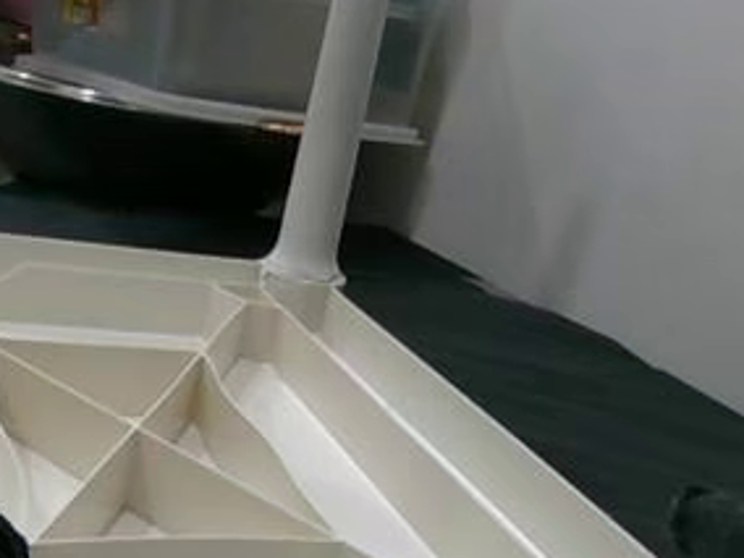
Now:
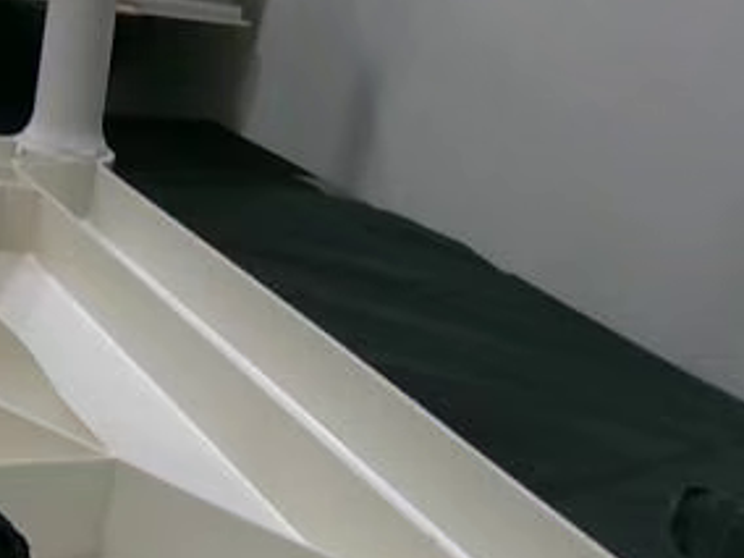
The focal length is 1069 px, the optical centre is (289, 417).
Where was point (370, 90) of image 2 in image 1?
[537, 205]
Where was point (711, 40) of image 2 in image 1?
out of view
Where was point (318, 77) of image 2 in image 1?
[489, 192]
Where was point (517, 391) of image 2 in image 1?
[669, 489]
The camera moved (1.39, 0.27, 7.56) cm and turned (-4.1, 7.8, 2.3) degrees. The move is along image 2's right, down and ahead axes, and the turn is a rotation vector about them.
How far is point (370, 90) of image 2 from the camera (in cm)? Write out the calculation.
Match in image 1: (537, 205)
Lens distortion: small
Without the rotation = (537, 205) rotated by (4.1, -7.8, -2.3) degrees = (380, 123)
Disparity in y = 123 - 90 = 33 px
Pixels from centre = 123 - 417 = -294 px
Depth = (focal length * move down - pixels from centre * move ahead) / disparity = (1069 * 0.27 - (-294) * 7.56) / 33 = (288.63 - (-2222.64)) / 33 = 2511.27 / 33 = 76.1 cm
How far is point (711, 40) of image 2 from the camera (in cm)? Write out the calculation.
Match in image 1: out of view, so can't triangulate
Depth by eye: about 58.2 cm
